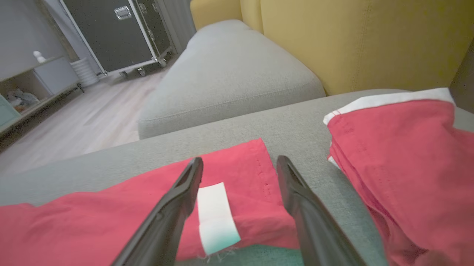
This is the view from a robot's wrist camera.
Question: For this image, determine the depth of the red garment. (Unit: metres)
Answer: 0.174 metres.

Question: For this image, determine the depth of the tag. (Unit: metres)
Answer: 0.146 metres.

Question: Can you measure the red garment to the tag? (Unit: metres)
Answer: 0.109 metres.

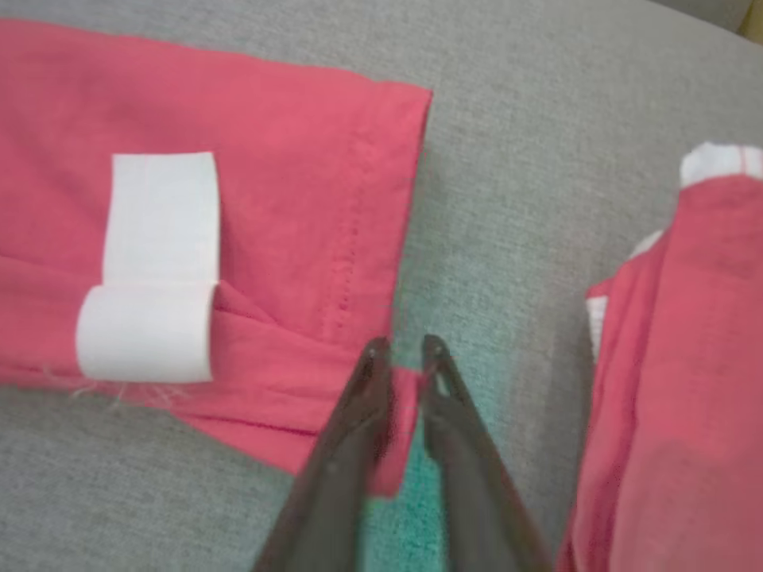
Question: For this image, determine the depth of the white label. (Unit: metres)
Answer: 0.103 metres.

